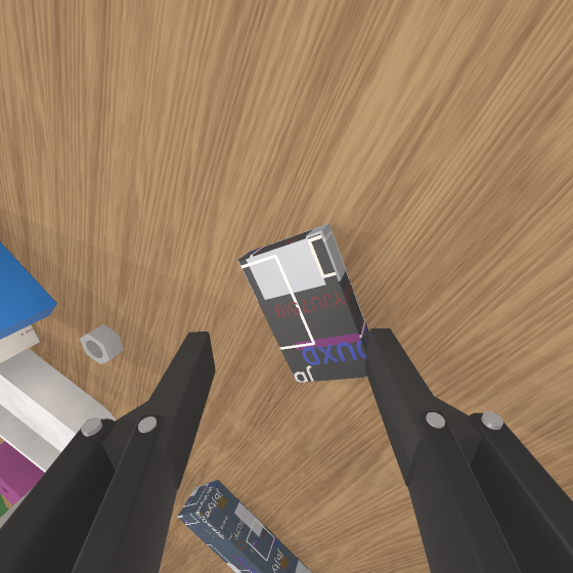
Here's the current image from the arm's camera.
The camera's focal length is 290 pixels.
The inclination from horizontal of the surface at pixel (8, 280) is 90 deg.
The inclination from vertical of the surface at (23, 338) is 0 deg.
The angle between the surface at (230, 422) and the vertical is 90 deg.
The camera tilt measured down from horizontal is 57 deg.
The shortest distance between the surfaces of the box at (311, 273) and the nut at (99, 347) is 0.14 meters.
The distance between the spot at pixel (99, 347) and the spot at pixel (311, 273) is 0.20 meters.
